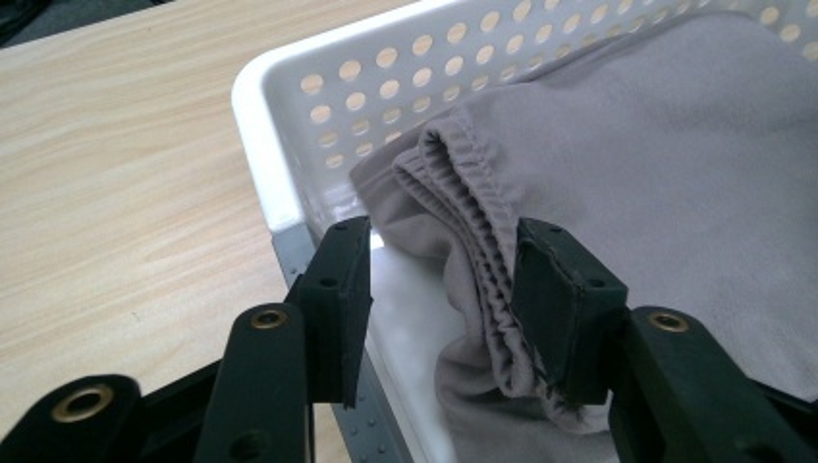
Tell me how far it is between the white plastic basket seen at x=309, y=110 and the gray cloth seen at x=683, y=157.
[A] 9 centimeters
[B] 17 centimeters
B

